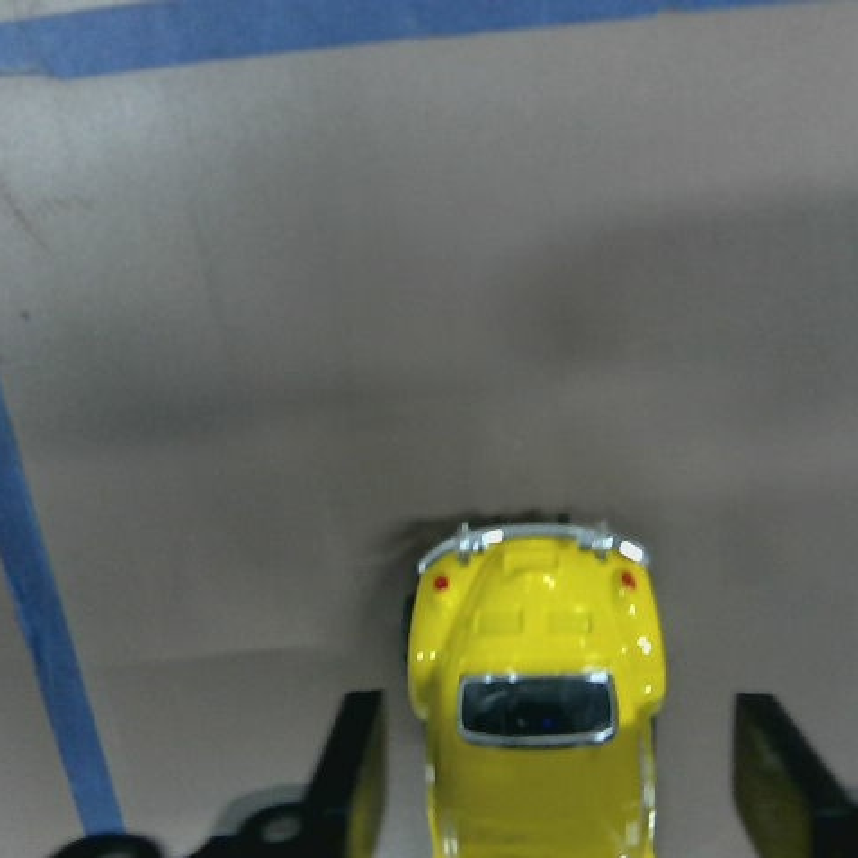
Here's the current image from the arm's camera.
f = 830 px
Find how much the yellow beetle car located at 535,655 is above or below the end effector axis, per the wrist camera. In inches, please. Up by 0.9 inches
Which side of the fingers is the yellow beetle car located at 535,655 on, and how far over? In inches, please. Left by 0.2 inches
